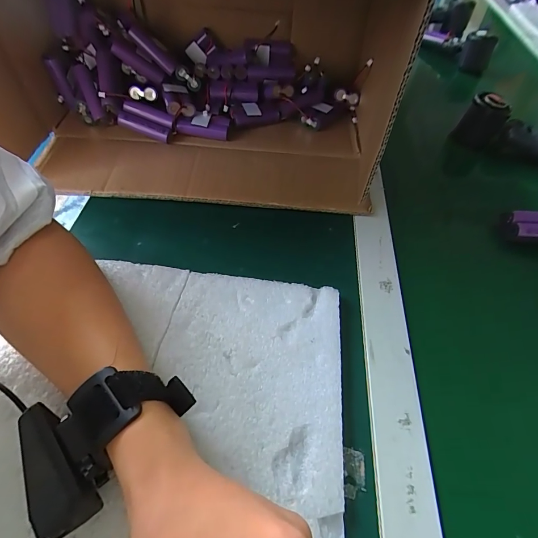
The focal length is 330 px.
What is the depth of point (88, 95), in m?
0.41
